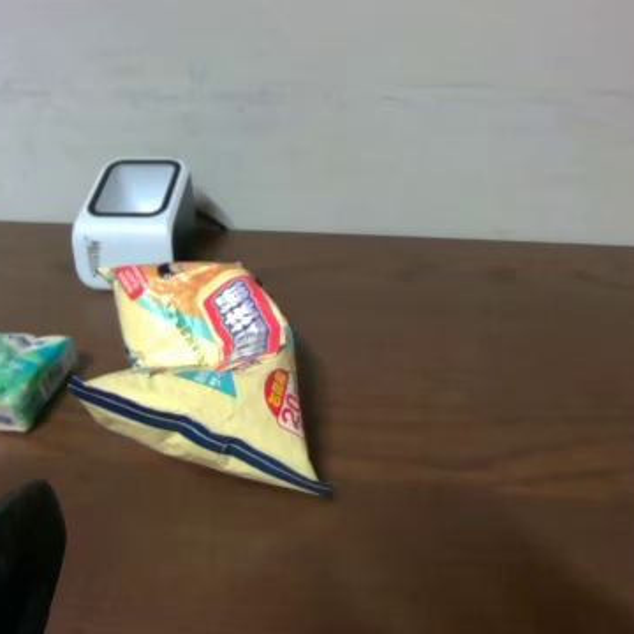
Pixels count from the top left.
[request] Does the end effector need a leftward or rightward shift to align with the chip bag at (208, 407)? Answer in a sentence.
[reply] Measured against the claw, the chip bag at (208, 407) lies left.
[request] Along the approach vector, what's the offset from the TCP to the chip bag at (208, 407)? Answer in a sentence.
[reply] In the pointing direction, the distance still to close between the jaws and the chip bag at (208, 407) is 16.0 centimetres.
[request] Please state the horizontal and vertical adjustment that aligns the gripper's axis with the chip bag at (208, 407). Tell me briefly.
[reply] It's 6.5 centimetres to the left and 8.4 centimetres down.
